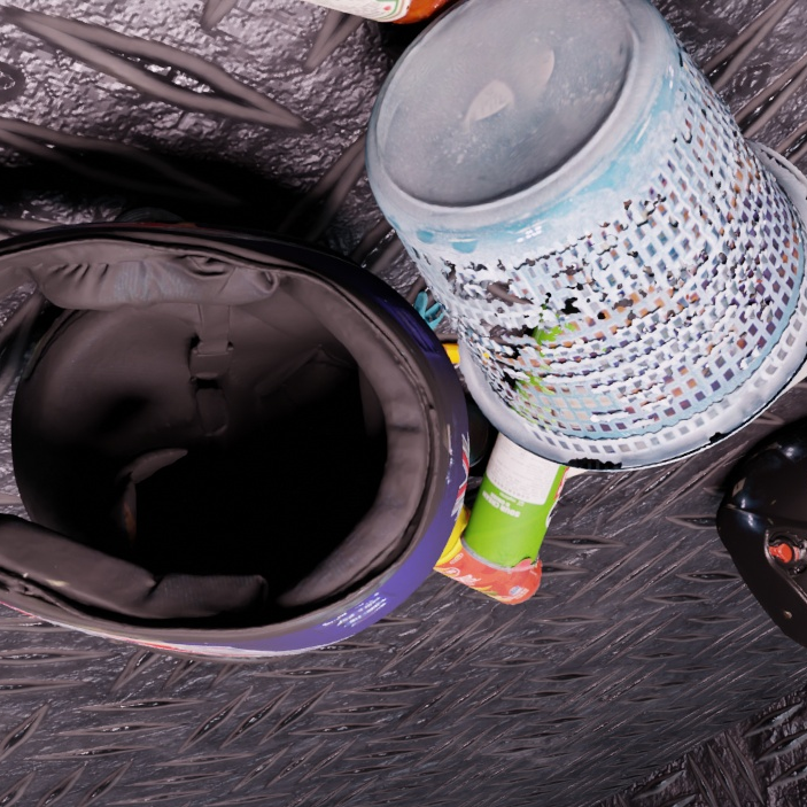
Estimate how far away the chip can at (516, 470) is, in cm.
87.8
